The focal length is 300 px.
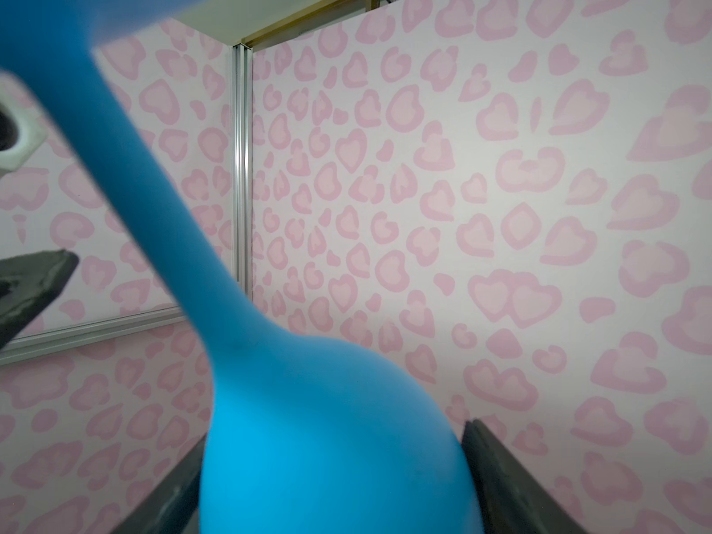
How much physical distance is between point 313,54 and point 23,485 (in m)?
0.90

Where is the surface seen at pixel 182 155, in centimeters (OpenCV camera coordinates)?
(-37.1, -22.1, 62.3)

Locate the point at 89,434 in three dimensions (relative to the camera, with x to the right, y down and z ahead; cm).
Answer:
(-50.7, 29.8, 54.3)

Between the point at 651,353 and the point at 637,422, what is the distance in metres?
0.09

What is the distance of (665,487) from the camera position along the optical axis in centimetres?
37.3

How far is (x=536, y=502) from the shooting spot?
0.06m

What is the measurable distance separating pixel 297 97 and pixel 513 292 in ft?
1.83

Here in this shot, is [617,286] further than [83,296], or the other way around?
[83,296]

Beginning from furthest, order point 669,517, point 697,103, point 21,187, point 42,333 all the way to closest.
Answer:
point 42,333
point 21,187
point 669,517
point 697,103

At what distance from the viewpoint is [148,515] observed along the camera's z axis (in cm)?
5.9

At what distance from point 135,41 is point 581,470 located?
3.191 ft

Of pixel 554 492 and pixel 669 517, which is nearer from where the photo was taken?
pixel 669 517

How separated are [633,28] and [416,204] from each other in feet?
1.04

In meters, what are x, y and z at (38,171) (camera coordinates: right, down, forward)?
(-0.502, -0.140, 0.451)

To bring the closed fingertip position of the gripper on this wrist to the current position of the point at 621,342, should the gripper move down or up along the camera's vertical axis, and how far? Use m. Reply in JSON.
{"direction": "down", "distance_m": 0.038}

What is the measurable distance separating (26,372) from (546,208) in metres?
0.84

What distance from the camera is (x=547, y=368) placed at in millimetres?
434

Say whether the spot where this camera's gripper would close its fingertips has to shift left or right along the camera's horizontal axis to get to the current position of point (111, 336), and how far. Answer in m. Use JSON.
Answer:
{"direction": "left", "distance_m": 0.443}

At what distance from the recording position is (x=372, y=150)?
1.842ft

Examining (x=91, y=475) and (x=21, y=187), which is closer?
(x=21, y=187)

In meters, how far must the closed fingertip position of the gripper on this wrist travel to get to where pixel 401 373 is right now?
0.03

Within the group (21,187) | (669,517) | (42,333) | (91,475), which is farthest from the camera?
(91,475)

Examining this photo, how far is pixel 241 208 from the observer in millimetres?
727

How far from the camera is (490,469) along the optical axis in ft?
0.25

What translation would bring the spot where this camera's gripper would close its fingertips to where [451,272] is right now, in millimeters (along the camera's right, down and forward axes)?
(162, -43, 405)

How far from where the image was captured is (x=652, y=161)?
364mm

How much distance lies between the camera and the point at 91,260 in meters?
0.52
